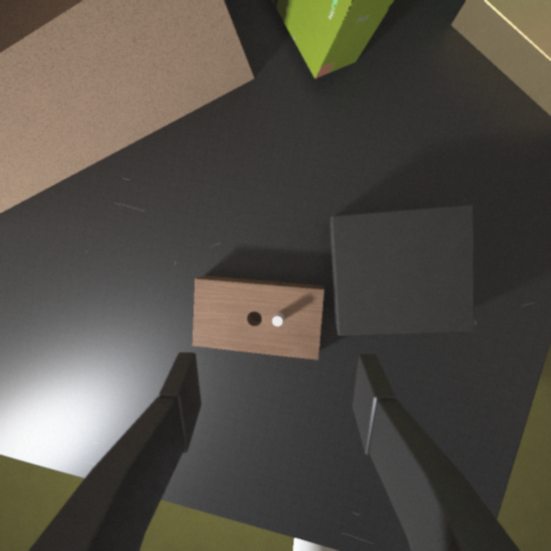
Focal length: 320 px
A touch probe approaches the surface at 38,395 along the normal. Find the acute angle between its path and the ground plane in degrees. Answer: 90°.
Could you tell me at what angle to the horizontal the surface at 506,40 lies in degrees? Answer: 90°.
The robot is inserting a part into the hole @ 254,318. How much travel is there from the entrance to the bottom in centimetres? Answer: 1.6 cm.
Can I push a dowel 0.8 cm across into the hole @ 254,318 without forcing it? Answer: Yes.
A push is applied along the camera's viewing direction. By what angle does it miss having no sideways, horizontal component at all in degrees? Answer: 10°.
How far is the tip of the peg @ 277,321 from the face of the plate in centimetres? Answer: 1.4 cm.
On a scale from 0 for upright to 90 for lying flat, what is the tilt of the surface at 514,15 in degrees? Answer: 90°.
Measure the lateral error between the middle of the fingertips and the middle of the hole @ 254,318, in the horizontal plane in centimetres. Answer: 4.0 cm.
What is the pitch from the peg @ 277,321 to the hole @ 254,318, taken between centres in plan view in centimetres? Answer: 2.2 cm.
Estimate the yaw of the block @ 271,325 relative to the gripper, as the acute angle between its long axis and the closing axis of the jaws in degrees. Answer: 3°.
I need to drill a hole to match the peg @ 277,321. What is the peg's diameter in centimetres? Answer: 0.8 cm.
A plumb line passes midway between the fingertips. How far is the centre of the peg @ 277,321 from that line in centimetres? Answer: 1.9 cm.
